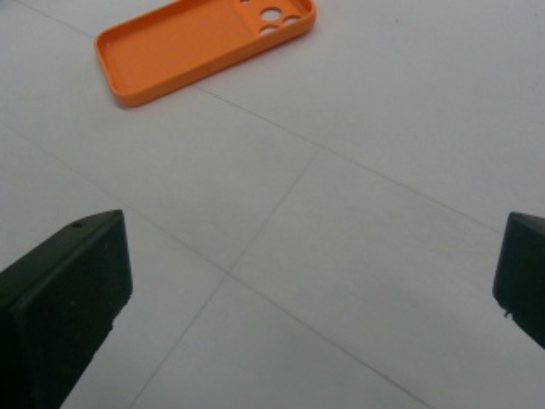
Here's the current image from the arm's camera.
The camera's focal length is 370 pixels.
When you look at this picture and think about how far things are from the camera, which would you say is nearer, pixel column 346, row 130 or pixel column 385, row 285?
Answer: Pixel column 385, row 285.
pixel column 465, row 307 or pixel column 266, row 36 nearer to camera
Answer: Pixel column 465, row 307.
Check whether pixel column 276, row 101 lies at a greater depth than pixel column 240, row 365. (Y/N)
Answer: Y.
How far back from the lens is pixel column 150, row 72?
Answer: Around 0.261 meters.
